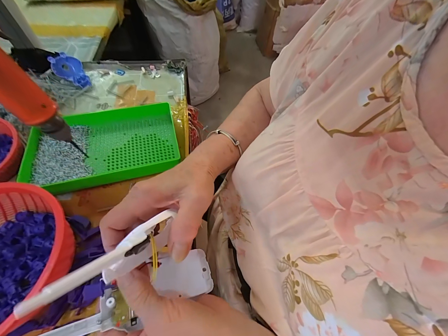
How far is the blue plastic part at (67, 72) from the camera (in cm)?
46.2
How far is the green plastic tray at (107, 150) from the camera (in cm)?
35.3
